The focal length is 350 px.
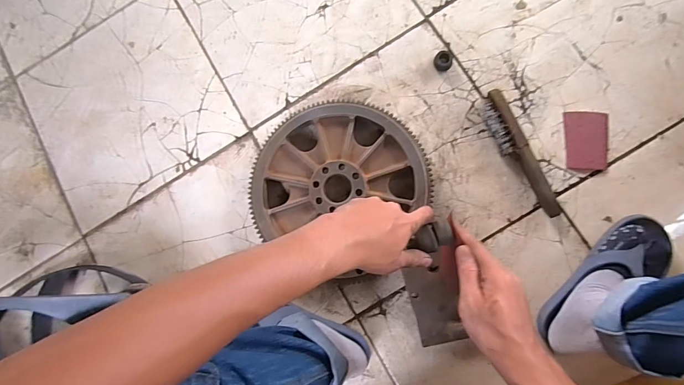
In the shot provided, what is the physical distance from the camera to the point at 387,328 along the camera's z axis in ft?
2.032

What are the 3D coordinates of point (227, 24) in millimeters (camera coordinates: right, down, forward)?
(-234, -346, 723)

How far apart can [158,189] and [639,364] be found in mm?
794

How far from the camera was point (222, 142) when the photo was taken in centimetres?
69.3

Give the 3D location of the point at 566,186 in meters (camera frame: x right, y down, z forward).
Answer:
(0.386, -0.011, 0.607)

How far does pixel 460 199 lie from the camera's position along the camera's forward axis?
0.628m

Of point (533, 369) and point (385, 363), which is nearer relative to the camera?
point (533, 369)

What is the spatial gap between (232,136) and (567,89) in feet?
2.044

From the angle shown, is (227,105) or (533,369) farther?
(227,105)

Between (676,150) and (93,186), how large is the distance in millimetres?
1074

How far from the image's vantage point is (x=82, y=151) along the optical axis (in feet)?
2.394

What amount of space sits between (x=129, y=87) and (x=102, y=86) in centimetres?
6.1

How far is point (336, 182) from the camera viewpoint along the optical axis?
0.662m

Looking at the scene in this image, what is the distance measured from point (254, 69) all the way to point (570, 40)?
0.588m

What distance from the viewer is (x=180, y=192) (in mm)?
698

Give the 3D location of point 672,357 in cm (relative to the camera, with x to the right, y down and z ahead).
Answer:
(35.1, 17.5, 37.4)

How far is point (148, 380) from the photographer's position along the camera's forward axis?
0.187 m

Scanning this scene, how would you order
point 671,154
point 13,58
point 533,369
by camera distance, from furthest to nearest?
point 13,58 > point 671,154 > point 533,369

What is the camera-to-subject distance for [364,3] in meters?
0.687

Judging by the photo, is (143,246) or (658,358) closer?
(658,358)

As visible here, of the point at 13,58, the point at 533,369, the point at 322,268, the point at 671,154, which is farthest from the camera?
the point at 13,58

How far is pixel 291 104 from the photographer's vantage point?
68.7 cm

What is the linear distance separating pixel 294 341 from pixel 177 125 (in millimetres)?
505
